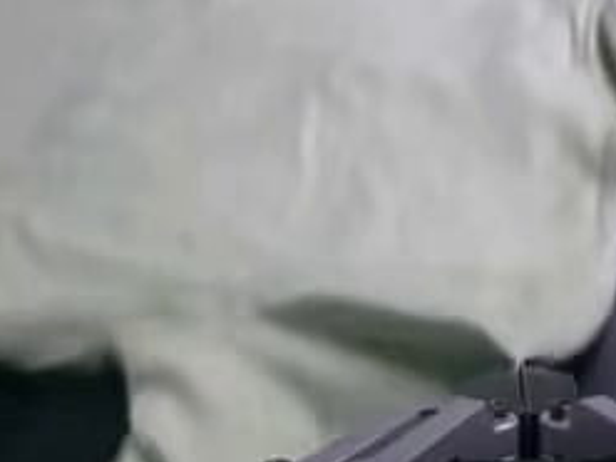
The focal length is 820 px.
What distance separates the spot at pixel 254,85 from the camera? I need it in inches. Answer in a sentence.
The depth is 18.9 inches.

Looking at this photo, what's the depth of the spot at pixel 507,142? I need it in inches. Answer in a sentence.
The camera is 14.9 inches from the spot at pixel 507,142.

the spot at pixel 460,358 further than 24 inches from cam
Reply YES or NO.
NO

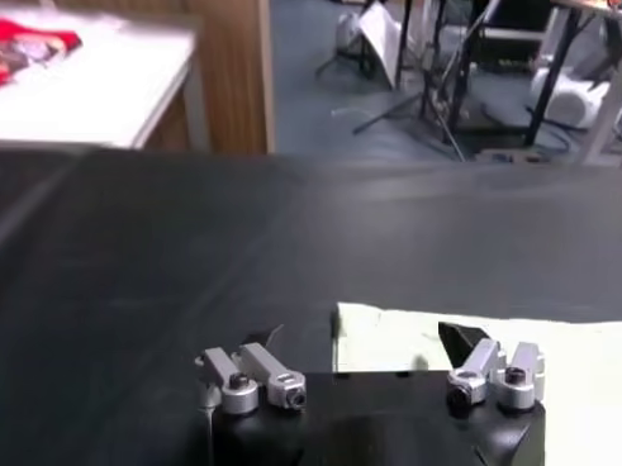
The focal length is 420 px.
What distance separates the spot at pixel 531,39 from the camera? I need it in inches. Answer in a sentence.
The depth is 129.1 inches.

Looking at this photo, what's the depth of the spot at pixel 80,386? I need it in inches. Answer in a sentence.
The camera is 8.4 inches from the spot at pixel 80,386.

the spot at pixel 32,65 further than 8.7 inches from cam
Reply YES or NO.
YES

